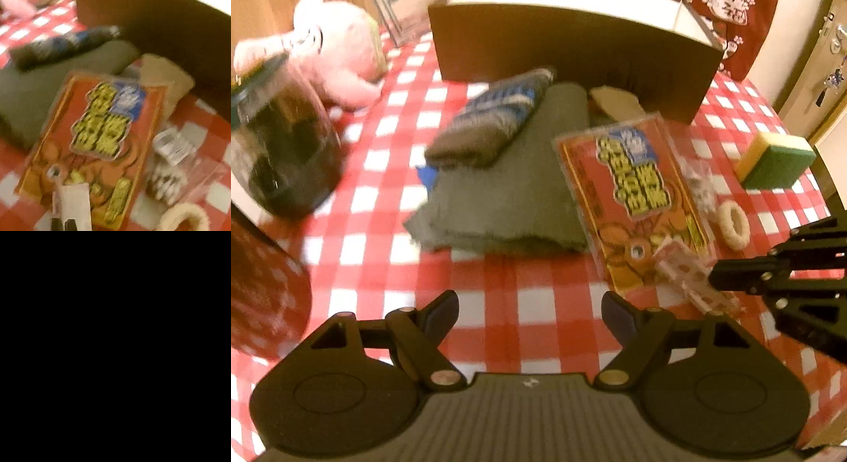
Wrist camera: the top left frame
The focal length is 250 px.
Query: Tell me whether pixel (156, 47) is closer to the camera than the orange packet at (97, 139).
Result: No.
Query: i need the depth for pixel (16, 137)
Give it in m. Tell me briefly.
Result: Looking through the camera, pixel (16, 137) is about 0.241 m away.
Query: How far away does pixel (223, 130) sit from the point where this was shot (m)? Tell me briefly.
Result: From the lens, pixel (223, 130) is about 0.283 m away.
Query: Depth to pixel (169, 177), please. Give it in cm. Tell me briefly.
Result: The depth of pixel (169, 177) is 21.3 cm.
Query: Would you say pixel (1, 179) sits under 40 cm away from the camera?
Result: Yes.
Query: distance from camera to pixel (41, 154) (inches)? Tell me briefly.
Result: Along the camera's viewing axis, pixel (41, 154) is 8.9 in out.
